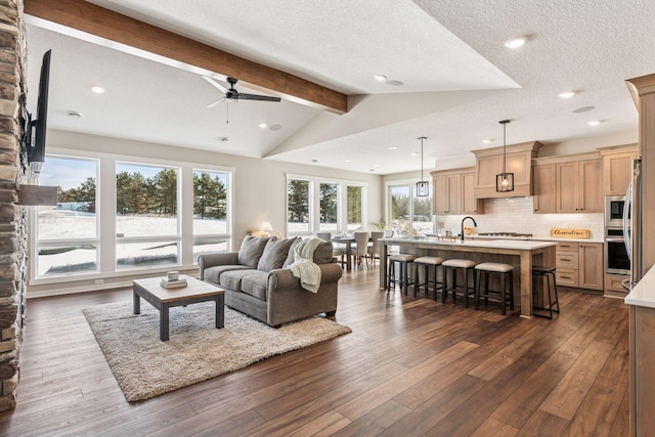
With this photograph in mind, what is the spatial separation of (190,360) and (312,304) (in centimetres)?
152

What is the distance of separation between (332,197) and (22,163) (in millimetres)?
7592

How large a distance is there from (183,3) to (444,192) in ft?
20.8

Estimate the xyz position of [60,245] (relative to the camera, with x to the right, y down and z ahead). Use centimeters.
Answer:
(-438, 44, 568)

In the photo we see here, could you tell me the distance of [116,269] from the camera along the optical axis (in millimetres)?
6180

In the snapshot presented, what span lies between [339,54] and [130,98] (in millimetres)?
3236

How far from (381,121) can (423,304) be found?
2763 millimetres

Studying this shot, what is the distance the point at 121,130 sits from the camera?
5887 millimetres

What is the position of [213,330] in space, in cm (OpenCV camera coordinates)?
(-123, 120, 372)

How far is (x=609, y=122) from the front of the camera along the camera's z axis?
16.5ft

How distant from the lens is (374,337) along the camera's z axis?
3.55 meters

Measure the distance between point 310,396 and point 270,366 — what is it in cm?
60

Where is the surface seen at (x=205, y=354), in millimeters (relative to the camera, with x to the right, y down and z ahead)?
(-1091, 1214, 3080)

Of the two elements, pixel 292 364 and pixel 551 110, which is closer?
pixel 292 364

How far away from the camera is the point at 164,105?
210 inches

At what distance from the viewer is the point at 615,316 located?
4.20 meters

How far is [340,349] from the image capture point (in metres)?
3.23

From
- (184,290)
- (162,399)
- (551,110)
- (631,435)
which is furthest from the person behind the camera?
(551,110)

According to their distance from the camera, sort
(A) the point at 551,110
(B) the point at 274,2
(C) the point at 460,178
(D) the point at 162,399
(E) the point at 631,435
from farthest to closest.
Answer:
(C) the point at 460,178 → (A) the point at 551,110 → (B) the point at 274,2 → (D) the point at 162,399 → (E) the point at 631,435

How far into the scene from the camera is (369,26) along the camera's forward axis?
3020 mm

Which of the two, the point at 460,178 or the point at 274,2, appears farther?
the point at 460,178

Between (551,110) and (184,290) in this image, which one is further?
(551,110)

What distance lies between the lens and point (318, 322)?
3947 mm
